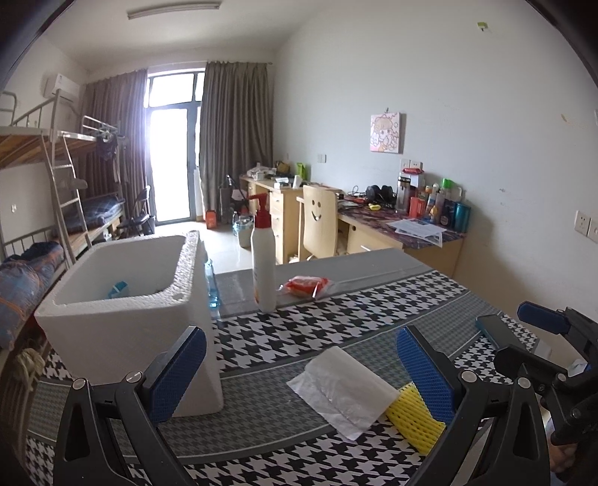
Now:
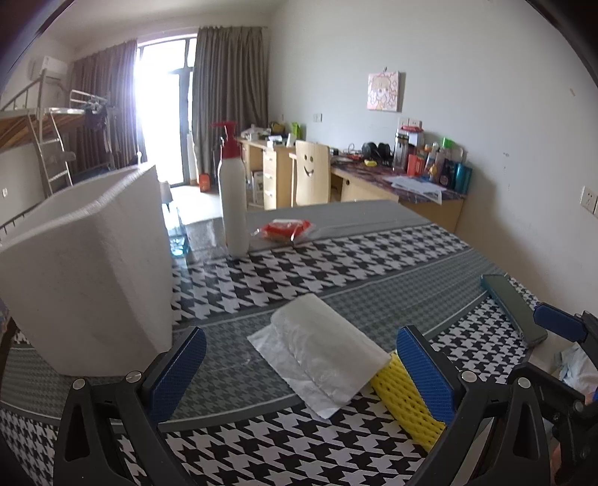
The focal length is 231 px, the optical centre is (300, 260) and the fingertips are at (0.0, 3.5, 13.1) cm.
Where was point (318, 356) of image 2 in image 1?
[345, 395]
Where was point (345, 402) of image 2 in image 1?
[367, 428]
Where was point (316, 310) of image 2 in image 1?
[341, 359]
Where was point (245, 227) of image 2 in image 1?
[275, 287]
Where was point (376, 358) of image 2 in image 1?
[389, 394]
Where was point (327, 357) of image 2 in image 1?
[353, 395]
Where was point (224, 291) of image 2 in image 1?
[260, 343]
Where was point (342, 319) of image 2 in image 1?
[362, 366]
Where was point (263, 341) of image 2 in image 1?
[300, 385]
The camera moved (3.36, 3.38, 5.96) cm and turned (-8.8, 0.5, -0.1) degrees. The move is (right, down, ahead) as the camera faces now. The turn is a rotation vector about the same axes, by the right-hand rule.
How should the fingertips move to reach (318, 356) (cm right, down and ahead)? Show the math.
Same point in image 1: (345, 395)
Lens distortion: too large to triangulate
Depth by eye ≈ 19.1 cm
Right of the camera ≈ 1.6 cm
Down from the camera ≈ 8.5 cm
Offset = (right, down, depth) - fingertips = (1.6, 8.5, 19.1) - (0.0, 3.5, 13.1) = (1.6, 5.0, 6.0) cm
Would closing now pinch that exact spot? no
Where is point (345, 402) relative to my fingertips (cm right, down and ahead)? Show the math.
Same point in image 1: (367, 428)
Lens distortion: too large to triangulate
Depth by eye ≈ 16.1 cm
Right of the camera ≈ 3.7 cm
Down from the camera ≈ 11.7 cm
Offset = (right, down, depth) - fingertips = (3.7, 11.7, 16.1) - (0.0, 3.5, 13.1) = (3.7, 8.2, 3.0) cm
Would closing now pinch that exact spot? no
